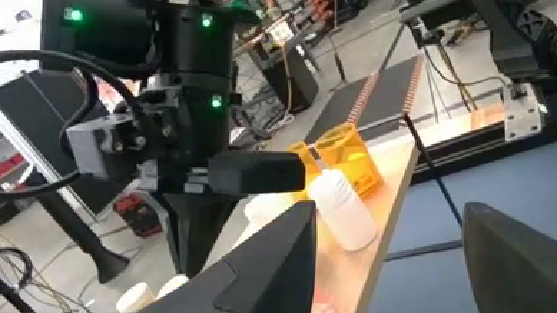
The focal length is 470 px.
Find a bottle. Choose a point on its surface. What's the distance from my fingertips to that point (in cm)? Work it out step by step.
Where the fingertips would meet: pixel (392, 221), depth ≈ 11.0 cm
Bottle: pixel (342, 209), depth ≈ 36.0 cm
Forward = object depth − fingertip depth = 36.0 − 11.0 = 25.0 cm
Right of the fingertips ≈ -1.5 cm
Down from the fingertips ≈ 3.5 cm
Total distance = √(forward² + right² + down²) = √(25.0² + (-1.5)² + 3.5²) = 25.3 cm
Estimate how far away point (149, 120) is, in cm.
29.8
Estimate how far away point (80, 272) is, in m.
3.57
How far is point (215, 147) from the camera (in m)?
0.34
